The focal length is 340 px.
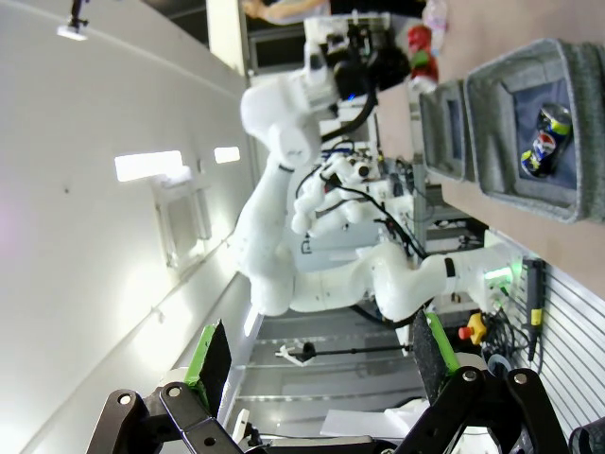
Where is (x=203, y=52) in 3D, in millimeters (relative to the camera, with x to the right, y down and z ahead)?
(-1248, -2341, 3897)

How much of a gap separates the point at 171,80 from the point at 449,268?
10.432 feet

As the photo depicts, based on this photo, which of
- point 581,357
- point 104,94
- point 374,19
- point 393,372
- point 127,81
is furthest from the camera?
point 374,19

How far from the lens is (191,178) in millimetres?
3380

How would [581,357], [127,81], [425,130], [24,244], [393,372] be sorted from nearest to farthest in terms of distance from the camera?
1. [581,357]
2. [425,130]
3. [24,244]
4. [127,81]
5. [393,372]

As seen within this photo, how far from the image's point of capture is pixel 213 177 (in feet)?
13.144

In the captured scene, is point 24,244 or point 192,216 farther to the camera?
point 192,216

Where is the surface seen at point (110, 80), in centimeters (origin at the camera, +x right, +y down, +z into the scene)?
(-136.7, -110.5, 204.5)

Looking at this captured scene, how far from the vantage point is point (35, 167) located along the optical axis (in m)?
1.403

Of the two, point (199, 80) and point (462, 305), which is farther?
point (199, 80)

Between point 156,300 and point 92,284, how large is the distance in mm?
750

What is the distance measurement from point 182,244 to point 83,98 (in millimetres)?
1627

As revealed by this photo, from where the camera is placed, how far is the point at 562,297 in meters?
0.593

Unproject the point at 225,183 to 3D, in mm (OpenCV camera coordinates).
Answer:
(-987, -683, 4419)

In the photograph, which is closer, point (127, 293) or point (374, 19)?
point (127, 293)

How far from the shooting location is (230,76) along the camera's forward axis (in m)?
5.011

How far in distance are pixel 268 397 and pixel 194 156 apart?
2784 mm

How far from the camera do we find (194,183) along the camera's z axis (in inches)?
135.03

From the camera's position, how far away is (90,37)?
1.765m

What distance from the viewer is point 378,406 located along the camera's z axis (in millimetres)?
3302

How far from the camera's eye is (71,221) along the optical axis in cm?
168.1

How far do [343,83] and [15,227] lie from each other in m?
1.620

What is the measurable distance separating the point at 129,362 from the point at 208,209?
2.067 m
